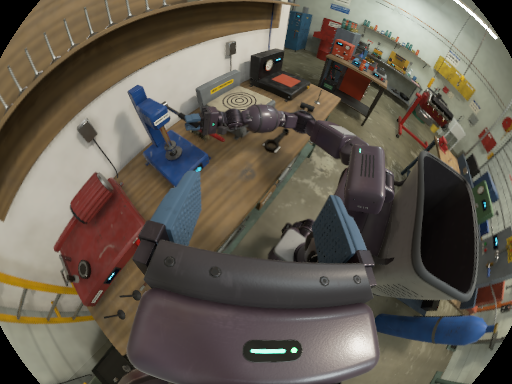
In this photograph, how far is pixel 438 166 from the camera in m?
0.281

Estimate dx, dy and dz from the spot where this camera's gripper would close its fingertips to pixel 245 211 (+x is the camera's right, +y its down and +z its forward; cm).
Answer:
(-5.0, 7.6, 61.6)

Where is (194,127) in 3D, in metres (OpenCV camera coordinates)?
(-0.217, -0.227, 0.558)

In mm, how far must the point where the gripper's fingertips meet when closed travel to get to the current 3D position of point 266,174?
716

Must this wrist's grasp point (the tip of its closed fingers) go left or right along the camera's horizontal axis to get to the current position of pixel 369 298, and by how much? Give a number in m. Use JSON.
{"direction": "right", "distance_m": 0.044}

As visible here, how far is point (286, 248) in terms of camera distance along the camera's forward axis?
975mm

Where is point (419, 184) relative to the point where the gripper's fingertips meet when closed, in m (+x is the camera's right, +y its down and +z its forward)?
(0.333, -0.024, 0.116)

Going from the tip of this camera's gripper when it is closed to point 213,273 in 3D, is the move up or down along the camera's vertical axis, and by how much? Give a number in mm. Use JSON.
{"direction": "down", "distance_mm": 21}

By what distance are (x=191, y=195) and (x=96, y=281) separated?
0.824 m

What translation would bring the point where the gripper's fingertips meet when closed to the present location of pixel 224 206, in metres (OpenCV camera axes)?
(-0.143, 0.055, 0.620)

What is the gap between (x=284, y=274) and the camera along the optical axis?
6.1 cm

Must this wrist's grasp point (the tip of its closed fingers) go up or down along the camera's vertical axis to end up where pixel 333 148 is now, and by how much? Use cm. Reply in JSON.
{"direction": "up", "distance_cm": 17.6}

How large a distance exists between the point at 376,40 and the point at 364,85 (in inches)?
112.68

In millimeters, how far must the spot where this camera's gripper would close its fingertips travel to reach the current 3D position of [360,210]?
267

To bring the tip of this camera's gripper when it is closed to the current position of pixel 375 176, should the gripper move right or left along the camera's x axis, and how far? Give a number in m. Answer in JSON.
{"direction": "right", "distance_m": 0.216}

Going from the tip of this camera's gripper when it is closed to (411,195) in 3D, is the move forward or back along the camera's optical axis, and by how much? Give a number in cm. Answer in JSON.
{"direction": "forward", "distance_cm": 14.9}

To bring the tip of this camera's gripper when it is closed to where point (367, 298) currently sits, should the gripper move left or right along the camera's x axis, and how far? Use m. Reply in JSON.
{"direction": "right", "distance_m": 0.043}

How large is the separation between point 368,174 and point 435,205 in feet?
1.189

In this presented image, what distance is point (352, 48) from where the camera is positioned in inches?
68.95

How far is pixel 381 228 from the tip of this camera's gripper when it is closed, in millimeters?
380
